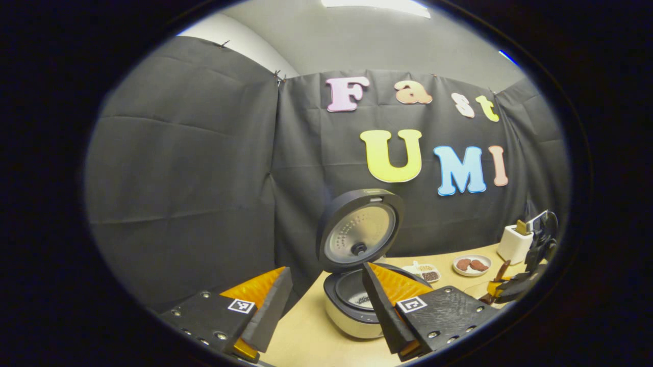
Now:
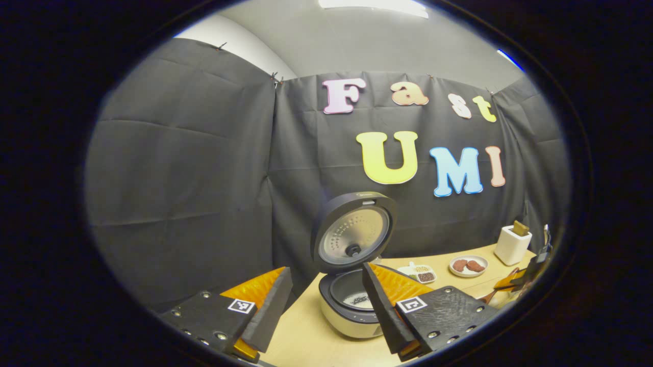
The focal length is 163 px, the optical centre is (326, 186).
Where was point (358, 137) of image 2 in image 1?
[362, 135]
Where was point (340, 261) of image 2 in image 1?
[345, 260]
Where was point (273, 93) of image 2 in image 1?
[276, 91]
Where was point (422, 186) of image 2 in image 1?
[425, 185]
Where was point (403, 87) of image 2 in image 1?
[406, 86]
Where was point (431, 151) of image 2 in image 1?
[435, 149]
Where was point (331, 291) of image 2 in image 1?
[337, 290]
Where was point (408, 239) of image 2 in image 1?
[412, 238]
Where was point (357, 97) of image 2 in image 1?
[361, 95]
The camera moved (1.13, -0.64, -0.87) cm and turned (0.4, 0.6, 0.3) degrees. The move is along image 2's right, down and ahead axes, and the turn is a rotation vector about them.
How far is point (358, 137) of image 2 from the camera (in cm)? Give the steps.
Match in image 1: (362, 135)
Lens distortion: too large to triangulate
Depth: about 89.2 cm
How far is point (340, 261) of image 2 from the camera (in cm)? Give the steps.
Match in image 1: (345, 260)
Lens distortion: too large to triangulate
Depth: about 41.5 cm
